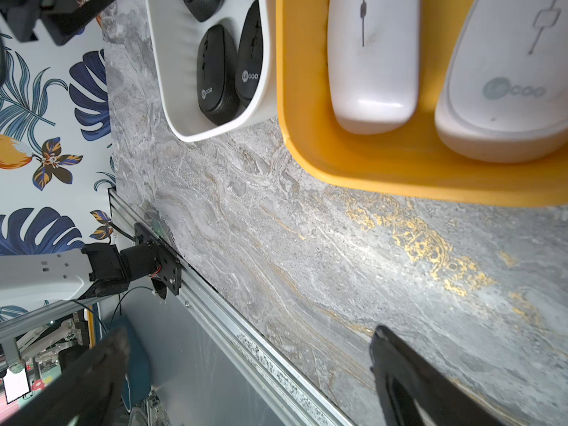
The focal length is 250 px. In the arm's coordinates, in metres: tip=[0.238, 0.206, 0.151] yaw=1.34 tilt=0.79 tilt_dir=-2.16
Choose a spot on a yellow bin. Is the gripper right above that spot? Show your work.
Yellow bin: at (401, 162)
Spot straight below the gripper: (380, 239)
Error right in the picture ≈ 0.013 m
Error up in the picture ≈ 0.059 m
Picture right, in the arm's axes = (cos(yaw), sin(yaw)) = (cos(1.34), sin(1.34)) = (0.229, 0.973)
Picture up, in the arm's axes = (-sin(yaw), cos(yaw)) = (-0.973, 0.229)
Move = error right × picture right + error up × picture up = 0.013 × (0.229, 0.973) + 0.059 × (-0.973, 0.229) = (-0.054, 0.026) m
Goal = tip + move = (0.238, 0.206) + (-0.054, 0.026) = (0.184, 0.232) m
Distance to move = √((-0.054)² + 0.026²) = 0.060 m
Lined up (within 0.02 m)? 0.060 ≥ 0.02, so no
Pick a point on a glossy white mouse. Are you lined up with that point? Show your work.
Glossy white mouse: at (374, 13)
Spot straight below the gripper: (380, 239)
Error right in the picture ≈ -0.005 m
Error up in the picture ≈ 0.141 m
Picture right, in the arm's axes = (cos(yaw), sin(yaw)) = (cos(1.34), sin(1.34)) = (0.229, 0.973)
Picture up, in the arm's axes = (-sin(yaw), cos(yaw)) = (-0.973, 0.229)
Move = error right × picture right + error up × picture up = -0.005 × (0.229, 0.973) + 0.141 × (-0.973, 0.229) = (-0.138, 0.027) m
Goal = tip + move = (0.238, 0.206) + (-0.138, 0.027) = (0.100, 0.233) m
Distance to move = √((-0.138)² + 0.027²) = 0.141 m
Lined up (within 0.02 m)? 0.141 ≥ 0.02, so no
